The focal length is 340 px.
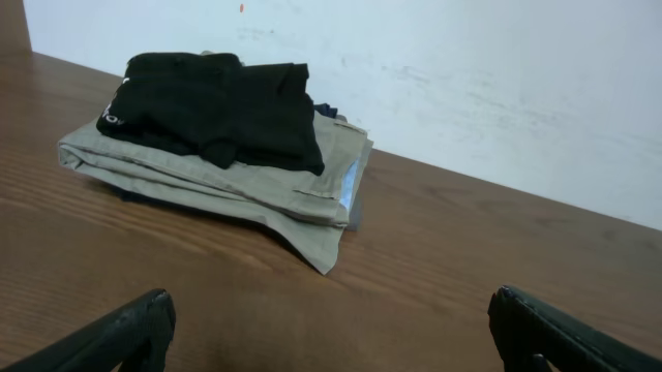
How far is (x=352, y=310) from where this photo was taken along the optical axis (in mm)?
299

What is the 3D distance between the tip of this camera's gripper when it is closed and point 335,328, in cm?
20.3

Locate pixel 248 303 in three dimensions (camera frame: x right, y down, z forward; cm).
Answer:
(-7.0, 9.7, 27.7)

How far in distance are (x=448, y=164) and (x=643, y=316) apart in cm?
33.3

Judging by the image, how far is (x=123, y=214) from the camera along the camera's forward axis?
320 millimetres

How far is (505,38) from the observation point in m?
0.50

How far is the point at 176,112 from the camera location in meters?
0.31

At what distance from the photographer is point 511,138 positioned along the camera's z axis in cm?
57.9

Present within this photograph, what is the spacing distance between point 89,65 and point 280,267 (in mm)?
530

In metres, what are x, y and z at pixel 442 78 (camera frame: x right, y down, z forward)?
(0.173, -0.174, 0.534)

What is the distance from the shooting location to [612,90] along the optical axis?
529mm

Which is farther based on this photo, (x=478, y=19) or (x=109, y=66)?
(x=109, y=66)

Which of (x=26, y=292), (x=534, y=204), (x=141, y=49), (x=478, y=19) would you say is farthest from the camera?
(x=534, y=204)

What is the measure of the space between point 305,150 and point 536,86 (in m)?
0.41

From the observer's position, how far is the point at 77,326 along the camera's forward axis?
0.23 metres

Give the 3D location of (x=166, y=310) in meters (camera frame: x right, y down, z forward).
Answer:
(-0.046, 0.034, 0.091)

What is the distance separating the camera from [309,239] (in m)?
0.32

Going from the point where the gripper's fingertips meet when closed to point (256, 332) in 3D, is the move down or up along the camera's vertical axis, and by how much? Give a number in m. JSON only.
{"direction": "down", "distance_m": 0.078}

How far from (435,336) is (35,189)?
0.40 m

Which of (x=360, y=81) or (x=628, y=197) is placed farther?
(x=628, y=197)

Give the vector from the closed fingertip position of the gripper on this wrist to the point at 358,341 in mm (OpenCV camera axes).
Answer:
(22, 94, 180)

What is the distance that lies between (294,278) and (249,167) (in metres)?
0.12

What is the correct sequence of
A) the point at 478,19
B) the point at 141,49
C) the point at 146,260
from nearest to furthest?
the point at 146,260 → the point at 478,19 → the point at 141,49

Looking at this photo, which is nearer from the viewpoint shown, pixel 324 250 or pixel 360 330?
pixel 360 330

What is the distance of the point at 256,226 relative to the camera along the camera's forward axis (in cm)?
35.5

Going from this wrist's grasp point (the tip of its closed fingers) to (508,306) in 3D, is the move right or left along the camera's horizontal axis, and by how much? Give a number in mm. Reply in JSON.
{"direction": "right", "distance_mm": 46}

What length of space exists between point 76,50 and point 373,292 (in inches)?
24.52
